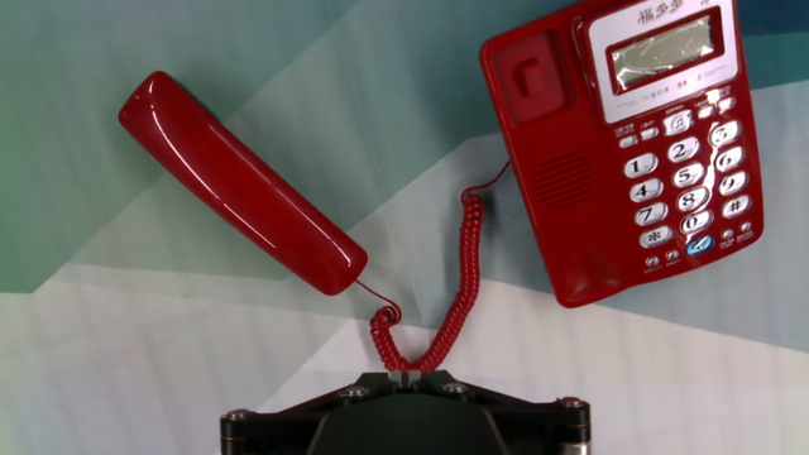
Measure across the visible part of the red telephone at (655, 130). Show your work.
Physical size ≈ 16.1 cm
Edges: (515, 174), (751, 101)
Apparent size = √((751 - 515)² + (174 - 101)²) = 247 px
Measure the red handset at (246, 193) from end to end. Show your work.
Physical size ≈ 19.5 cm
Edges: (134, 92), (349, 285)
Apparent size = √((349 - 134)² + (285 - 92)²) = 289 px
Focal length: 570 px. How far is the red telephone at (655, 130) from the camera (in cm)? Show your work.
Distance from the camera = focal length × physical size / apparent size = 570 × 16.1 / 247 = 37.2 cm
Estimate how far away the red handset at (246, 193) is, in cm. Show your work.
Distance from the camera = focal length × physical size / apparent size = 570 × 19.5 / 289 = 38.5 cm
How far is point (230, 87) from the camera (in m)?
0.409
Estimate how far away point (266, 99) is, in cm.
41.2
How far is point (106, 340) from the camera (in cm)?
43.9
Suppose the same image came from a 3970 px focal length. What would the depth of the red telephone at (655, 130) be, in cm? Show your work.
Distance from the camera = focal length × physical size / apparent size = 3970 × 16.1 / 247 = 258.8 cm
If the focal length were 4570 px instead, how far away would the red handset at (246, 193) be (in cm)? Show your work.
Distance from the camera = focal length × physical size / apparent size = 4570 × 19.5 / 289 = 308.4 cm
